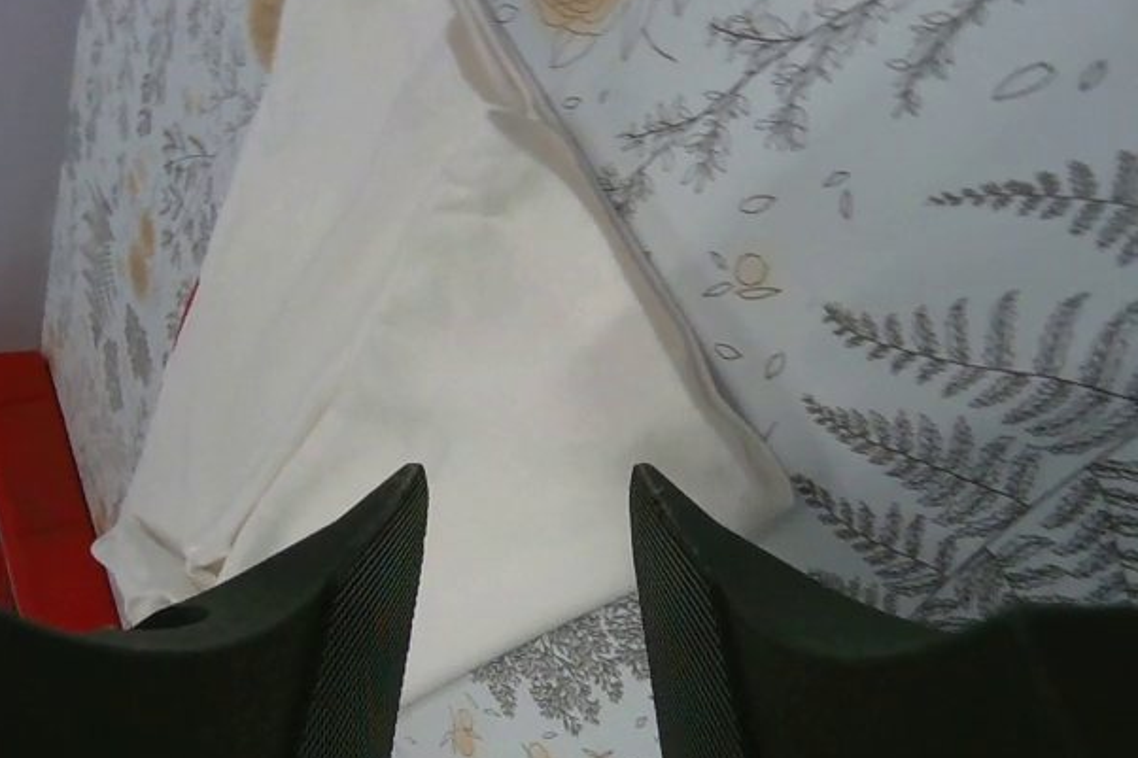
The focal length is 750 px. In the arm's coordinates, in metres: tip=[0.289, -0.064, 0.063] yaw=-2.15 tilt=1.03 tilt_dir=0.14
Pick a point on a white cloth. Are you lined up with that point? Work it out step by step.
White cloth: at (416, 299)
Going straight down, the gripper lands at: (680, 439)
Gap right in the image ≈ -0.112 m
Gap up in the image ≈ 0.030 m
Image right, in the arm's axes = (cos(yaw), sin(yaw)) = (cos(-2.15), sin(-2.15)) = (-0.547, -0.837)
Image up, in the arm's axes = (-sin(yaw), cos(yaw)) = (0.837, -0.547)
Move = gap right × image right + gap up × image up = -0.112 × (-0.547, -0.837) + 0.030 × (0.837, -0.547) = (0.086, 0.077) m
Goal = tip + move = (0.289, -0.064) + (0.086, 0.077) = (0.375, 0.013) m
Distance to move = √(0.086² + 0.077²) = 0.115 m
Lined up (within 0.02 m)? 0.115 ≥ 0.02, so no
